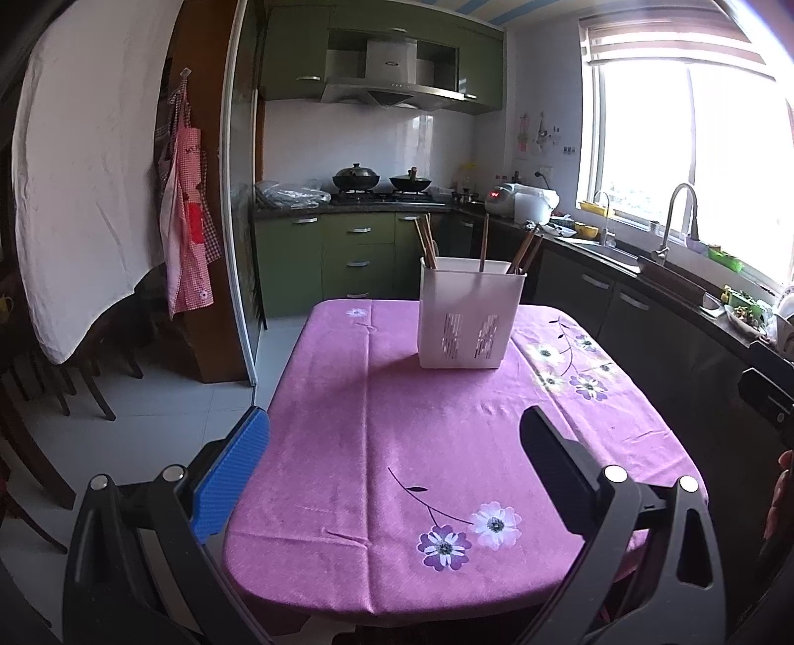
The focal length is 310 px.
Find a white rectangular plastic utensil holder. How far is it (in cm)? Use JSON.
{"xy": [467, 307], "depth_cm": 40.6}
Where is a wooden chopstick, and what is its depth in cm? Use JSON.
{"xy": [530, 236], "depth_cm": 40.1}
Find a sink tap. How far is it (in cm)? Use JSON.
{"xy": [605, 231], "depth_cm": 123.8}
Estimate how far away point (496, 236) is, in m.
1.511
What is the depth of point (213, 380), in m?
1.418
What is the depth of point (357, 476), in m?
0.285
